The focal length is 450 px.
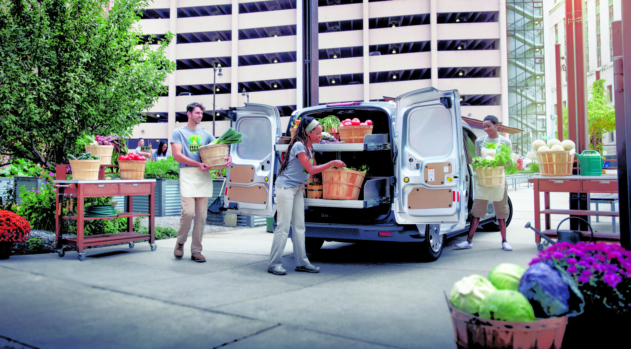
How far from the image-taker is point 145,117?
29.8 feet

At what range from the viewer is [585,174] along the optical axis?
6.21m

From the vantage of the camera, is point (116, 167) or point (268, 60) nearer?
point (116, 167)

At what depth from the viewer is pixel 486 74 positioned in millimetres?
45344

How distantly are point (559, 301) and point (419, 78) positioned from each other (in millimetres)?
44724

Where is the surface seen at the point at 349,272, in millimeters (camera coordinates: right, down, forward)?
(390, 1107, 5113)

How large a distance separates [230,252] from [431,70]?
127 feet

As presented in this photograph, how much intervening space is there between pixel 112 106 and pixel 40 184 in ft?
7.27

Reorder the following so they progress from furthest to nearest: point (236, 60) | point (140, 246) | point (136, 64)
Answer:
point (236, 60) > point (136, 64) > point (140, 246)

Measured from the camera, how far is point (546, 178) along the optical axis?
20.7 feet

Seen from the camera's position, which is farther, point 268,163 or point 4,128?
point 4,128

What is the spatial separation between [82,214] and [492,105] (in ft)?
141

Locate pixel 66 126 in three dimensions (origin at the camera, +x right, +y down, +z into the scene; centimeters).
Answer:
(-446, -86, 807)

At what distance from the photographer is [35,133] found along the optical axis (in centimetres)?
812

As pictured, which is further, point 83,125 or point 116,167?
point 116,167

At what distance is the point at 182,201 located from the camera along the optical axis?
5.84 metres

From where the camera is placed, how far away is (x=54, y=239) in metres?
7.14

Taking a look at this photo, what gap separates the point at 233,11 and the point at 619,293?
48.5 m

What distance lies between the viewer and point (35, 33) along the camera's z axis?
24.6 feet

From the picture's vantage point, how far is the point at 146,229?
8359mm

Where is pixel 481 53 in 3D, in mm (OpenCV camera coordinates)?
(15504, -11332, 42031)

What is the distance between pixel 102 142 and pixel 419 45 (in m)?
42.2

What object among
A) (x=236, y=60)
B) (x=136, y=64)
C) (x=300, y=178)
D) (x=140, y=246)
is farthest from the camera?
(x=236, y=60)
